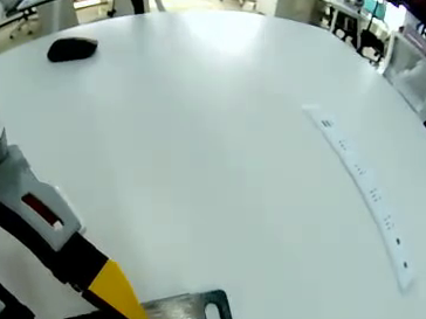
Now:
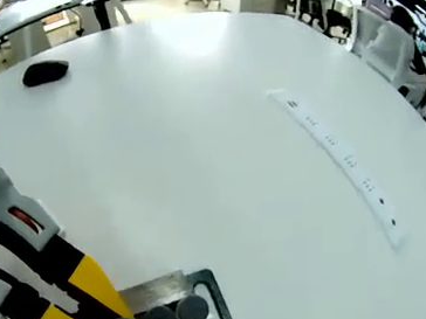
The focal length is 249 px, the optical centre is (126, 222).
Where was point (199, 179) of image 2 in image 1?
[225, 190]
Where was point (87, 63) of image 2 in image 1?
[117, 45]
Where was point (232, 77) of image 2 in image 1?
[268, 84]
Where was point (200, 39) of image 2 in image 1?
[238, 38]
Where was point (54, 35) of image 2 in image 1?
[83, 13]
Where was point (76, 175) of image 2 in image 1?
[94, 166]
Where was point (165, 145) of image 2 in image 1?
[193, 147]
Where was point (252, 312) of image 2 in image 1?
out of view
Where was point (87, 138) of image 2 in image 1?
[109, 126]
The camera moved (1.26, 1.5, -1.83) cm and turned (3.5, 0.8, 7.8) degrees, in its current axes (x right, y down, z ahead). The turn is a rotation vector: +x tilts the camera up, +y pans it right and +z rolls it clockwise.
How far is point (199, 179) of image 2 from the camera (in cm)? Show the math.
Same point in image 1: (225, 190)
Lens distortion: too large to triangulate
Depth ≈ 25.1 cm
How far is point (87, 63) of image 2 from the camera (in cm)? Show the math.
Same point in image 1: (117, 45)
Lens distortion: too large to triangulate
Depth ≈ 41.3 cm
